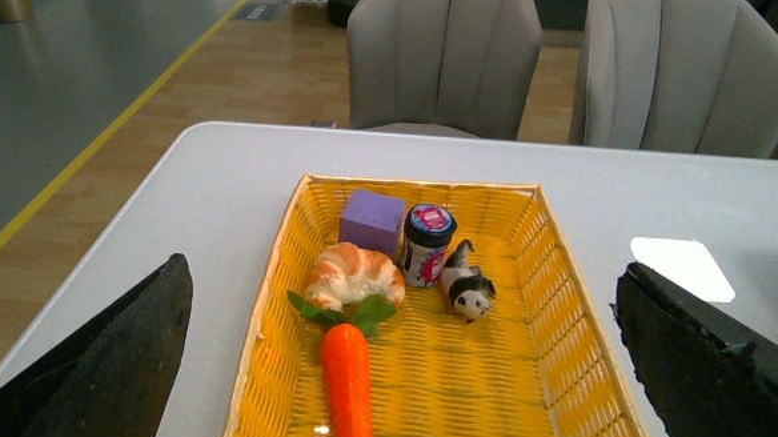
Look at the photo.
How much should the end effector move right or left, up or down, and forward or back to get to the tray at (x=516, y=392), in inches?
Right 5.2 inches, then down 12.7 inches, then forward 8.5 inches.
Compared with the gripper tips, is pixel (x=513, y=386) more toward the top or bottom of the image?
Bottom.
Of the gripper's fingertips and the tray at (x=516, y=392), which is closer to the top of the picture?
The gripper's fingertips.
